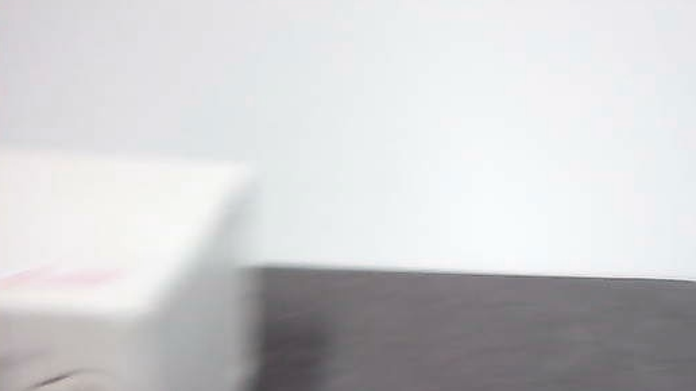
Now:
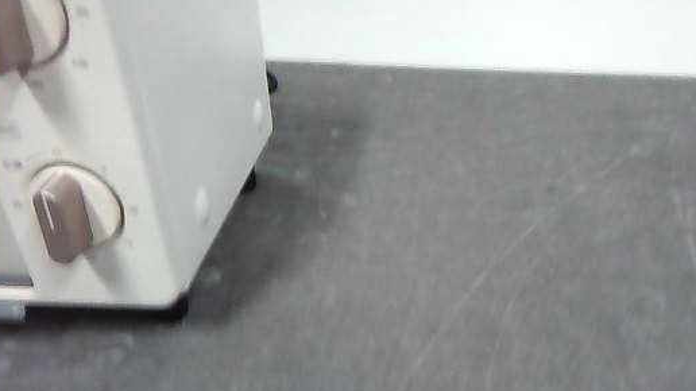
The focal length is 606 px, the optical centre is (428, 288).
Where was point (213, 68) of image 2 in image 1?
[212, 377]
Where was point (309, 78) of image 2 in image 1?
[276, 287]
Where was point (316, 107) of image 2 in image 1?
[283, 323]
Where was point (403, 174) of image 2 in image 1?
out of view
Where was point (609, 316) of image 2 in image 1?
out of view
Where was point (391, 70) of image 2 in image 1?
[350, 275]
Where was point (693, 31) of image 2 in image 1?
[607, 247]
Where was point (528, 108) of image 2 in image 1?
[470, 320]
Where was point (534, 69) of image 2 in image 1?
[475, 273]
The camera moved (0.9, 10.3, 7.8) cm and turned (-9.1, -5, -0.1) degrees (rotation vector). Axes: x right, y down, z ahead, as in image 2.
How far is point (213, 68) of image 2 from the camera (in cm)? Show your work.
Match in image 1: (212, 377)
Lens distortion: small
With the camera's turn undone = (212, 377) rotated by (9.1, 5, 0.1) degrees = (272, 279)
Disparity in y = 279 − 68 = 211 px
Pixels from centre = 279 − 288 = -9 px
Depth = (focal length × move down − pixels from centre × move ahead) ÷ disparity = (606 × 10.3 − (-9) × 7.8) ÷ 211 = (6241.8 − (-70.2)) ÷ 211 = 6312 ÷ 211 = 29.9 cm
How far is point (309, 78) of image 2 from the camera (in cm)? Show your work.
Match in image 1: (276, 287)
Lens distortion: small
With the camera's turn undone = (276, 287) rotated by (9.1, 5, 0.1) degrees = (330, 191)
Disparity in y = 191 − 78 = 113 px
Pixels from centre = 191 − 288 = -97 px
Depth = (focal length × move down − pixels from centre × move ahead) ÷ disparity = (606 × 10.3 − (-97) × 7.8) ÷ 113 = (6241.8 − (-756.6)) ÷ 113 = 6998.4 ÷ 113 = 61.9 cm
